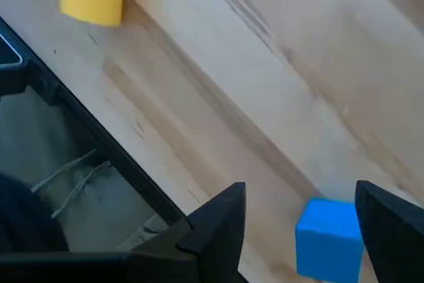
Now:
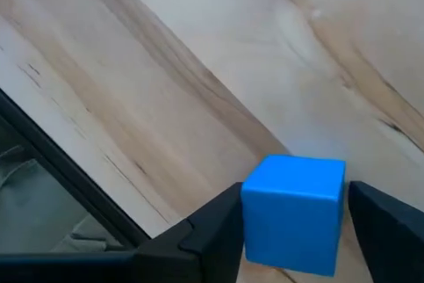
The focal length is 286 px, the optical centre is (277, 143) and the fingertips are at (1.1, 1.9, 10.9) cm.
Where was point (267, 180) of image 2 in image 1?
[312, 220]
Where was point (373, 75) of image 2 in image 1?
[384, 151]
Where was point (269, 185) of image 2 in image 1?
[315, 226]
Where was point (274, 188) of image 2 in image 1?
[319, 228]
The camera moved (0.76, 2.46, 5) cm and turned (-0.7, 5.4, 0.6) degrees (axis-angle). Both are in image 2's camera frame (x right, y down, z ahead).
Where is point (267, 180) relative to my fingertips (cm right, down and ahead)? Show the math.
Match in image 1: (312, 220)
Lens distortion: small
With the camera's turn undone = (312, 220) rotated by (0.7, -5.4, -0.6) degrees = (286, 216)
Shift in y = 216 − 180 = 36 px
Pixels from centre = 216 − 143 = 73 px
Depth = (focal length × move down − pixels from centre × move ahead) / shift = (286 × 2.46 − 73 × 5) / 36 = (703.56 − 365) / 36 = 338.56 / 36 = 9.4 cm
Right of the camera = (x − centre x) × depth / focal length = (267 − 277) × 9.4 / 286 = -0.3 cm
Down from the camera = (y − centre y) × depth / focal length = (180 − 143) × 9.4 / 286 = 1.2 cm
Offset = (right, down, depth) − fingertips = (-0.3, 1.2, 9.4) − (1.1, 1.9, 10.9) = (-1.4, -0.7, -1.5) cm
Is that point where the fingertips would close? maybe
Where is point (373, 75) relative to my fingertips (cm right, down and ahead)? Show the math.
Match in image 1: (384, 151)
Lens distortion: small
With the camera's turn undone = (384, 151) rotated by (0.7, -5.4, -0.6) degrees = (354, 146)
Shift in y = 146 − 75 = 71 px
Pixels from centre = 146 − 143 = 3 px
Depth = (focal length × move down − pixels from centre × move ahead) / shift = (286 × 2.46 − 3 × 5) / 71 = (703.56 − 15) / 71 = 688.56 / 71 = 9.7 cm
Right of the camera = (x − centre x) × depth / focal length = (373 − 277) × 9.7 / 286 = 3.3 cm
Down from the camera = (y − centre y) × depth / focal length = (75 − 143) × 9.7 / 286 = -2.3 cm
Offset = (right, down, depth) − fingertips = (3.3, -2.3, 9.7) − (1.1, 1.9, 10.9) = (2.2, -4.2, -1.2) cm
Is that point where the fingertips would close? no
